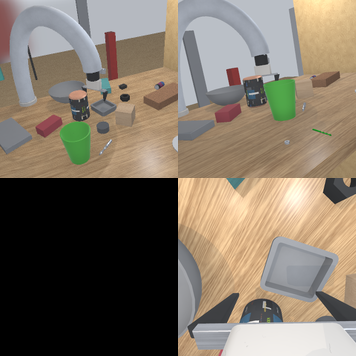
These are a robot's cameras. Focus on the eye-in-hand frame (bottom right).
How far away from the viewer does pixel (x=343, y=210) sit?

Relative to the camera, pixel (x=343, y=210) sits at a depth of 12.3cm.

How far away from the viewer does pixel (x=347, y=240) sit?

Relative to the camera, pixel (x=347, y=240) sits at a depth of 13.5cm.

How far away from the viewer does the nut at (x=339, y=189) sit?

Relative to the camera, the nut at (x=339, y=189) sits at a depth of 9.9cm.

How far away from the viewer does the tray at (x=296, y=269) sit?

Relative to the camera, the tray at (x=296, y=269) sits at a depth of 14.7cm.

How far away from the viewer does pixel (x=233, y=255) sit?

Relative to the camera, pixel (x=233, y=255) sits at a depth of 14.5cm.

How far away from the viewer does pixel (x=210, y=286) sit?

Relative to the camera, pixel (x=210, y=286) sits at a depth of 16.3cm.

